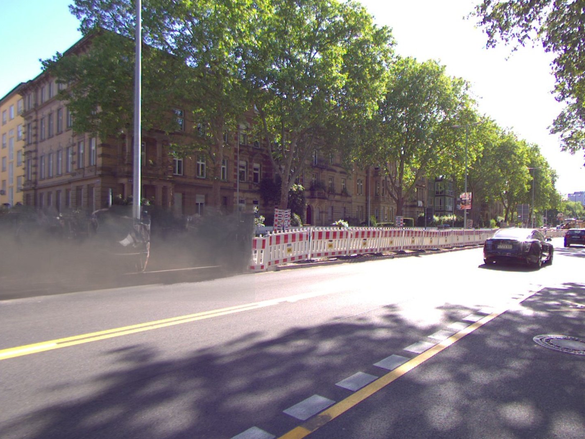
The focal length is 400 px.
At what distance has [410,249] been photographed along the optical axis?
18791 millimetres

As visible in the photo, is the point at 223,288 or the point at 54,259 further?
the point at 54,259

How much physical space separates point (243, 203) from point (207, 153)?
468 inches

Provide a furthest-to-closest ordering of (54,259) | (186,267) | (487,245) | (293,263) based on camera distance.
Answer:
(54,259) > (487,245) > (293,263) > (186,267)

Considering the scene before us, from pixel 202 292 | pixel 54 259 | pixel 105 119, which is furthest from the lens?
pixel 105 119

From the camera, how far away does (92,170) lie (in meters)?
31.1

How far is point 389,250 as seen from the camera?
57.5 ft

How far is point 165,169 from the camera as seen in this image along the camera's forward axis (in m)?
33.1

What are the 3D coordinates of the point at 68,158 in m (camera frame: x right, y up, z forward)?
(-19.63, 5.12, 36.66)

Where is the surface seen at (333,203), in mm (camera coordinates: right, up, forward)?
(5669, 2135, 55293)

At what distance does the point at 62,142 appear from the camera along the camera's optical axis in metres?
36.8

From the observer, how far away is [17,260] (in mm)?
16674

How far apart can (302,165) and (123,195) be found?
1852 centimetres

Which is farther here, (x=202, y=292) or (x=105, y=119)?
(x=105, y=119)

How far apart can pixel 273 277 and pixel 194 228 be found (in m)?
20.0

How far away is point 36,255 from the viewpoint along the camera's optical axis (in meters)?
18.8

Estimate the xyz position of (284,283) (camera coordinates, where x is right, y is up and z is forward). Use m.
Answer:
(-0.17, -1.34, 8.79)

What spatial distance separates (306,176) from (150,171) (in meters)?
22.5

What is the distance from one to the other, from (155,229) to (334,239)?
59.5 ft

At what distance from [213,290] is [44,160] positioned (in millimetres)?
40053

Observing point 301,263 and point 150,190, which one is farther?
point 150,190

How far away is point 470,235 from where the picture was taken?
26240 mm

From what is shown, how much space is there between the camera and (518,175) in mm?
68635
